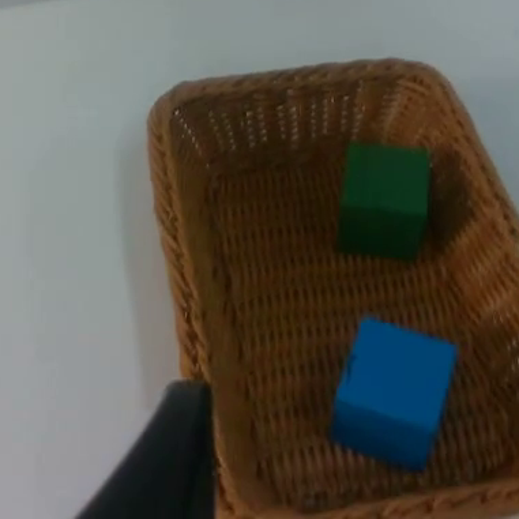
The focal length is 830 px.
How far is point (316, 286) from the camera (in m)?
0.496
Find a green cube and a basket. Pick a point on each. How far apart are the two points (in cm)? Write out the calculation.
Green cube: pixel (384, 198), depth ≈ 47.5 cm
Basket: pixel (169, 218), depth ≈ 46.2 cm
Offset in the image plane ≈ 12.2 cm
Depth offset = 47.5 - 46.2 = 1.3 cm
Distance = √(offset in the image plane² + depth offset²) = √(12.2² + 1.3²) = 12.3 cm
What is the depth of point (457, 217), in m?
0.500
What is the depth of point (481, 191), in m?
0.479
